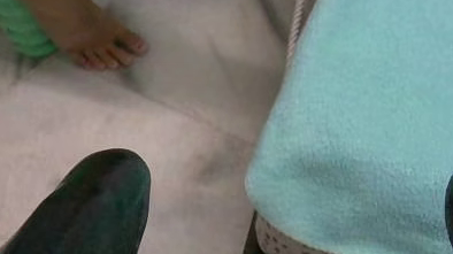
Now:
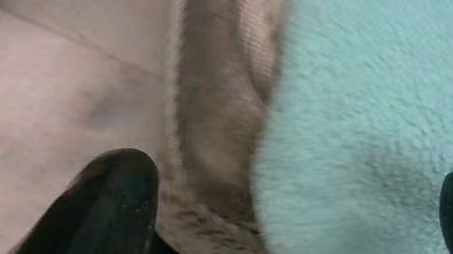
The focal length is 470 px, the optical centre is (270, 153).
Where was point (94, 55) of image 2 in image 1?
[206, 128]
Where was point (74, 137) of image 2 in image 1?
[188, 190]
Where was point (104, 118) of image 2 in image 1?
[211, 176]
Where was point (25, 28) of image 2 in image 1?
[157, 108]
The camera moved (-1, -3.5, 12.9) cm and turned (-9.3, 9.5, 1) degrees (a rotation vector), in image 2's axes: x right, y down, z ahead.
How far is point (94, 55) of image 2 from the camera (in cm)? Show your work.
In image 1: (206, 128)
Lens distortion: small
With the camera's turn undone = (206, 128) rotated by (9.3, -9.5, -1) degrees = (120, 49)
Parallax in x = 120 - 94 = 26 px
Pixels from centre = 120 - 270 = -150 px
Depth = (focal length * move right - pixels from centre * move ahead) / parallax = (470 * (-1) - (-150) * 12.9) / 26 = (-470 - (-1935)) / 26 = 1465 / 26 = 56.3 cm
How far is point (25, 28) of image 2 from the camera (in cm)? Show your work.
In image 1: (157, 108)
Lens distortion: small
With the camera's turn undone = (157, 108) rotated by (9.3, -9.5, -1) degrees = (64, 27)
Parallax in x = 64 - 25 = 39 px
Pixels from centre = 64 - 270 = -206 px
Depth = (focal length * move right - pixels from centre * move ahead) / parallax = (470 * (-1) - (-206) * 12.9) / 39 = (-470 - (-2657.4)) / 39 = 2187.4 / 39 = 56.1 cm
